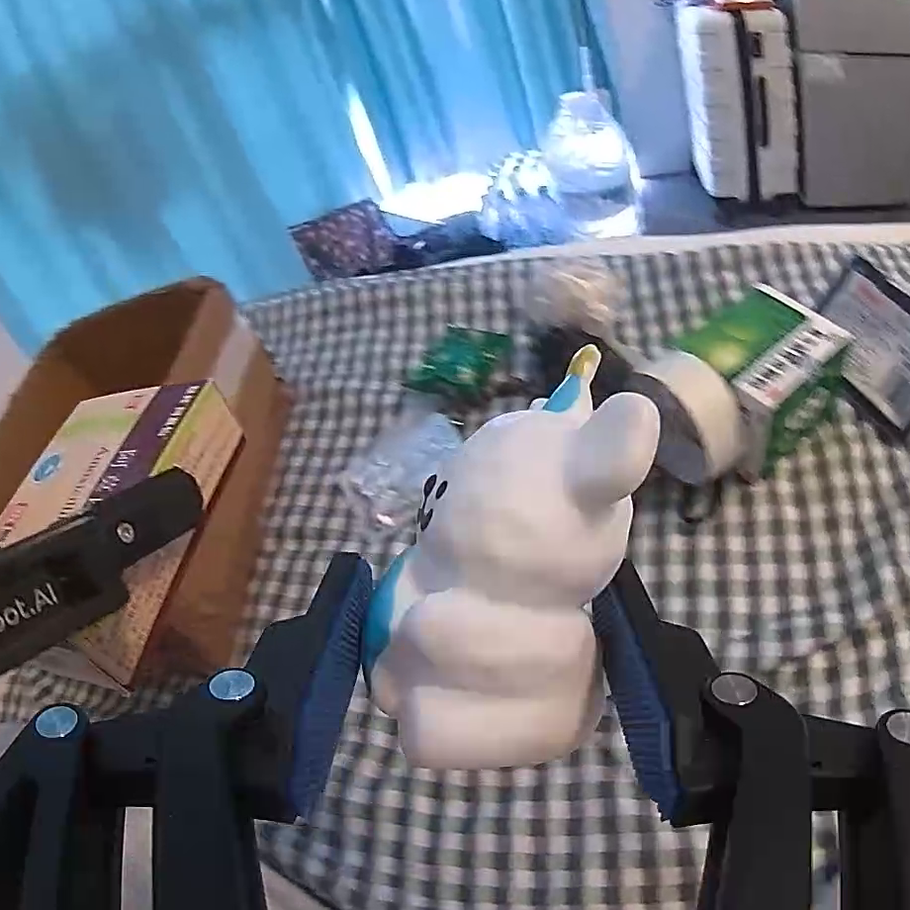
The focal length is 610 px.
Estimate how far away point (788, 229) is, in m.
0.511
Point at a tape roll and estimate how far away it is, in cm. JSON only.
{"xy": [700, 415], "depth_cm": 32.5}
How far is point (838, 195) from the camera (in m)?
1.539
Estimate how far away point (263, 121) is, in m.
1.604
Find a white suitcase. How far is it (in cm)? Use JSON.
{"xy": [711, 37], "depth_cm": 129.7}
